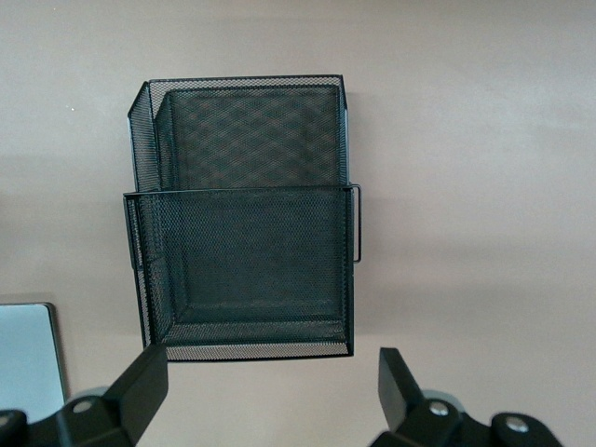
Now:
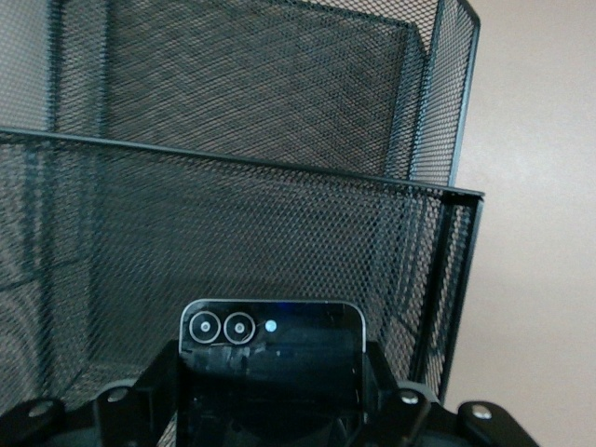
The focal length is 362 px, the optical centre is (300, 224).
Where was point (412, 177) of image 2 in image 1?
[344, 175]
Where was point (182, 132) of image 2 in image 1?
[219, 168]
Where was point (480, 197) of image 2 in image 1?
[351, 187]
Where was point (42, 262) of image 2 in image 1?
[164, 247]
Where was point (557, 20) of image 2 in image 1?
[426, 65]
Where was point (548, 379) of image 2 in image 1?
[464, 281]
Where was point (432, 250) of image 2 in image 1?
[345, 212]
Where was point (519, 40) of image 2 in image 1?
[405, 80]
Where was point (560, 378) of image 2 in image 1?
[471, 280]
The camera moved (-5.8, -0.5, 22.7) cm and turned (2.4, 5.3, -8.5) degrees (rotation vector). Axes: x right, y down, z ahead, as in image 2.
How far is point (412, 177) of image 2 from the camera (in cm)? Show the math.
Same point in image 1: (344, 175)
Lens distortion: small
Without the rotation = (344, 175) rotated by (-2.4, -5.3, 8.5) degrees = (316, 195)
Parallax in x = 316 - 412 = -96 px
Pixels from centre = 316 - 300 = 16 px
Depth = (focal length * move right - pixels from centre * move ahead) / parallax = (362 * (-5.8) - 16 * 22.7) / (-96) = (-2099.6 - 363.2) / (-96) = -2462.8 / (-96) = 25.7 cm
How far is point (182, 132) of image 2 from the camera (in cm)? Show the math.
Same point in image 1: (219, 168)
Lens distortion: small
Without the rotation = (219, 168) rotated by (-2.4, -5.3, 8.5) degrees = (192, 168)
Parallax in y = 168 - 132 = 36 px
Pixels from centre = 168 - 224 = -56 px
Depth = (focal length * move down - pixels from centre * move ahead) / parallax = (362 * (-0.5) - (-56) * 22.7) / 36 = (-181 - (-1271.2)) / 36 = 1090.2 / 36 = 30.3 cm
